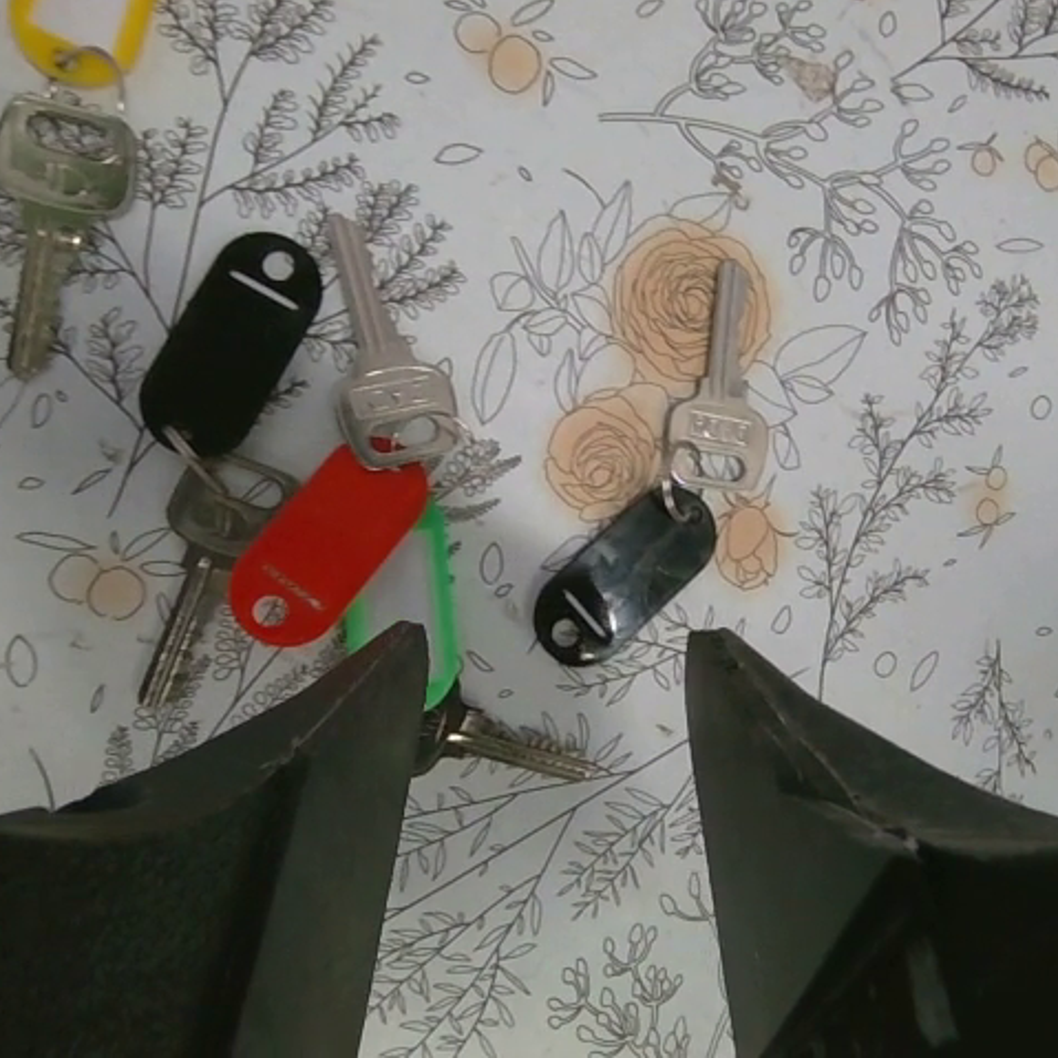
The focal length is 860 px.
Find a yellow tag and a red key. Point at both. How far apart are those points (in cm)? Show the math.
Yellow tag: at (109, 32), depth ≈ 16.5 cm
Red key: at (334, 533), depth ≈ 17.2 cm
Gap across the image ≈ 10.6 cm
Depth gap = 17.2 − 16.5 = 0.7 cm
Total distance = √(gap across the image² + depth gap²) = √(10.6² + 0.7²) = 10.6 cm
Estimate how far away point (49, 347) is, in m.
0.165
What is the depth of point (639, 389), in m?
0.195
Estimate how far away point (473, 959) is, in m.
0.187
